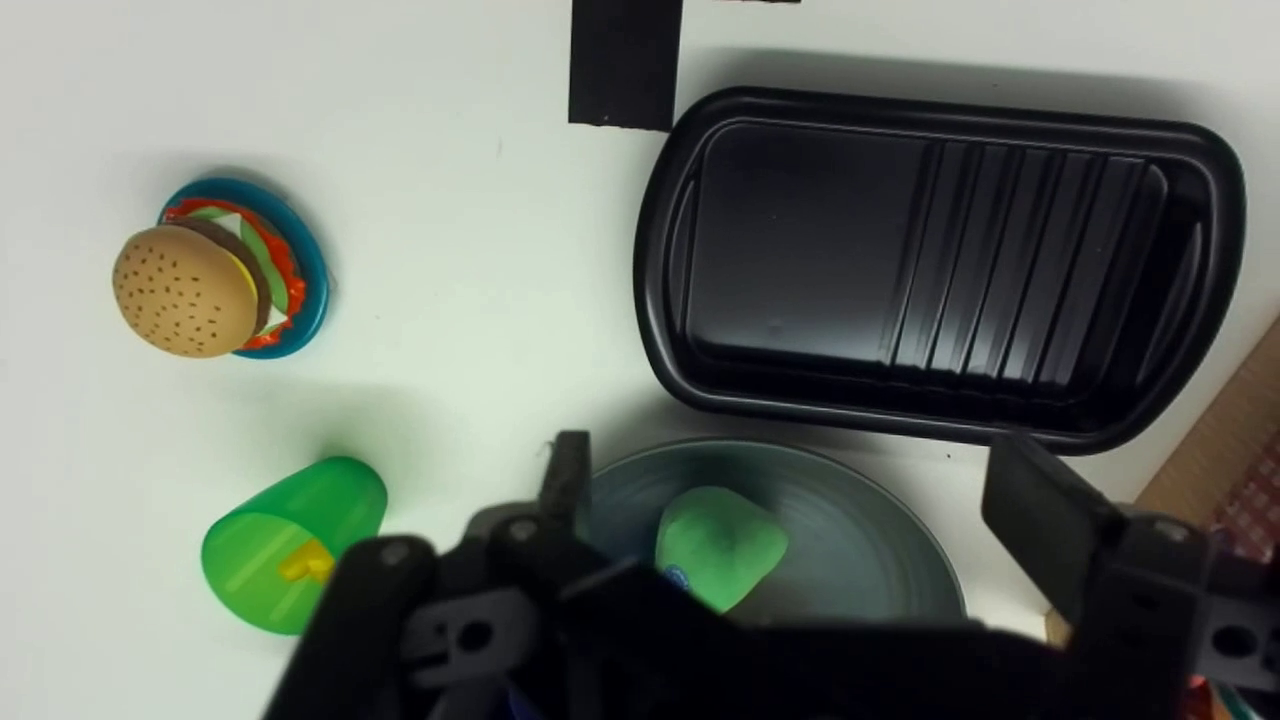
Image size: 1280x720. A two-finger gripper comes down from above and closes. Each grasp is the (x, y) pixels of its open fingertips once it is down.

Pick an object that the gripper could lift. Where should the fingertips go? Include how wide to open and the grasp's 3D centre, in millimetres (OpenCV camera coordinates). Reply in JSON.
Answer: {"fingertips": [[227, 485], [340, 572]], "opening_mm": 77, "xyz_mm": [-197, 92, 404]}

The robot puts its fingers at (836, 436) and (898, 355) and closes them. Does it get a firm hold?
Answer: No

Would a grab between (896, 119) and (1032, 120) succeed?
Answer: No

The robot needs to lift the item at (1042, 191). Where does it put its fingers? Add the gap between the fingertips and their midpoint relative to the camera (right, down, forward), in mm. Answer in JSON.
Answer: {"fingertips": [[618, 256], [764, 282]], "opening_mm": 73, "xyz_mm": [23, -46, 362]}

